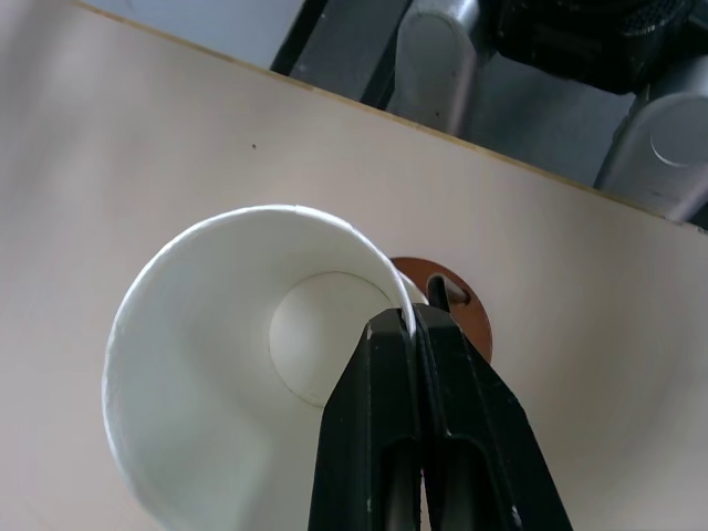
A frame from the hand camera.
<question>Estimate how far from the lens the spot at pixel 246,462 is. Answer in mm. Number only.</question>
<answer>119</answer>
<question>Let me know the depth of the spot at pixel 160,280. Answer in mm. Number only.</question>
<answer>103</answer>
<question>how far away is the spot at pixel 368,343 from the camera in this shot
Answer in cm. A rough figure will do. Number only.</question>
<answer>8</answer>
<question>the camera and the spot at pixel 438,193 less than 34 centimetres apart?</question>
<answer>yep</answer>
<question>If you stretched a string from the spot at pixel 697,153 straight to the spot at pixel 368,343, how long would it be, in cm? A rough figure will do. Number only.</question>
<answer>41</answer>
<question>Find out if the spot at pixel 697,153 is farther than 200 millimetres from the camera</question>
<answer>yep</answer>
